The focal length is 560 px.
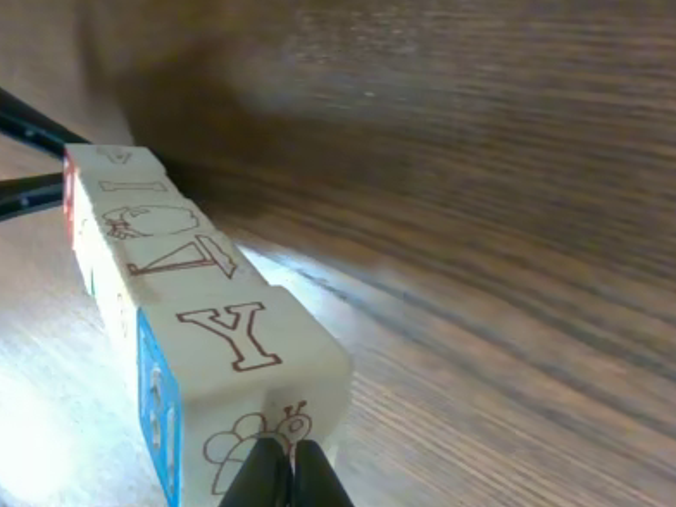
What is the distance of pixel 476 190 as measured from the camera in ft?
0.441

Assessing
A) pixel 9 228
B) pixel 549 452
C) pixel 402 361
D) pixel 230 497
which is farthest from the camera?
pixel 9 228

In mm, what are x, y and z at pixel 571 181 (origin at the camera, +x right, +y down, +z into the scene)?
(48, -15, 122)

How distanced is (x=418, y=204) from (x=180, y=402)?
0.082m

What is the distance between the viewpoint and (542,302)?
130 millimetres

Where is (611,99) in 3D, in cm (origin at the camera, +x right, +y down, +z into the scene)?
(5.3, -3.0, 11.4)

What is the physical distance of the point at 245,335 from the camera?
4.01 inches

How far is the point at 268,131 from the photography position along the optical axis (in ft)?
0.560

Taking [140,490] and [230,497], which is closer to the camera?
[230,497]

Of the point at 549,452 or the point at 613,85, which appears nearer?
the point at 613,85

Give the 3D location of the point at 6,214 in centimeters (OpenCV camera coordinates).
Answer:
(-12.1, -1.4, 19.3)

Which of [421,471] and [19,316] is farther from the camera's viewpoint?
[19,316]

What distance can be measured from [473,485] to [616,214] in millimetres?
78

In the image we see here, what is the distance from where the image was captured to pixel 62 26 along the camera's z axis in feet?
0.762

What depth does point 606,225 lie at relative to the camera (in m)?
0.119

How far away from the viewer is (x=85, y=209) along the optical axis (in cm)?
15.5

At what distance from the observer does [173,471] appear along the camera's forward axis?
0.300ft

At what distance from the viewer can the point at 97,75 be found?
0.223 meters

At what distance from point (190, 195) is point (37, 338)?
7.15 inches

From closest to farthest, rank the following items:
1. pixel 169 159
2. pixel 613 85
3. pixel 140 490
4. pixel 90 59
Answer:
pixel 613 85
pixel 169 159
pixel 90 59
pixel 140 490

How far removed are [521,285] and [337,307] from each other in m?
0.055

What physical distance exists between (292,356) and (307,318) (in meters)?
0.014

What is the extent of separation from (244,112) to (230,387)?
109 millimetres
